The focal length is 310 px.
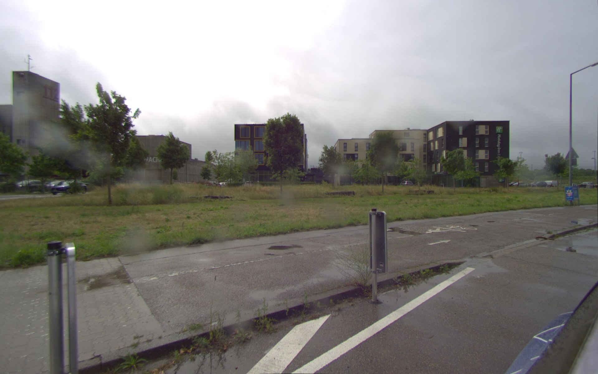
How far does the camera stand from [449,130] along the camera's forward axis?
77.8 m

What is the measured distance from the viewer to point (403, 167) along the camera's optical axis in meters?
72.5

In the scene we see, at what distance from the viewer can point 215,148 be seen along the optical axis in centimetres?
4071

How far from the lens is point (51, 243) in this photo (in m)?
5.78

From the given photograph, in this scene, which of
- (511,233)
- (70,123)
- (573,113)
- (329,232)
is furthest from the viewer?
(70,123)

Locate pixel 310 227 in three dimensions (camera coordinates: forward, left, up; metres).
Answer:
(9.01, -0.46, -1.22)

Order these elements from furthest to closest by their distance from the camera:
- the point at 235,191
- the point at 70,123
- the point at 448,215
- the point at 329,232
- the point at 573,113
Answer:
the point at 70,123, the point at 235,191, the point at 573,113, the point at 448,215, the point at 329,232

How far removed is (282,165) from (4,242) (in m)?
20.4

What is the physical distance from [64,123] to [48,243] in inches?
1211

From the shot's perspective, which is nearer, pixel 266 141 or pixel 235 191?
pixel 266 141

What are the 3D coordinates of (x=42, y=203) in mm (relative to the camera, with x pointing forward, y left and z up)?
(17321, 14132, -1095)

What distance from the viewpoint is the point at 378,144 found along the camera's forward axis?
103 feet

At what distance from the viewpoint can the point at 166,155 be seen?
165 ft

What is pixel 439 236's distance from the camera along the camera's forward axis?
7.91 metres

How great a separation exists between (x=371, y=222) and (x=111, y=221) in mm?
8873

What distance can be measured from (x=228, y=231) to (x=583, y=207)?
19710 millimetres

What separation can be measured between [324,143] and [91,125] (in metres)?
33.5

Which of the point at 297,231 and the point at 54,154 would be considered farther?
the point at 54,154

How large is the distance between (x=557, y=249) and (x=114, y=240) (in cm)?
970

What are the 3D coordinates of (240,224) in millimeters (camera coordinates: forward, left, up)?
(9328, 1642, -1192)

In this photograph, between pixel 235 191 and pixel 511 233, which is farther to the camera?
pixel 235 191

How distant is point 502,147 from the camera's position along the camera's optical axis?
77083mm

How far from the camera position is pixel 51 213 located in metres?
13.2
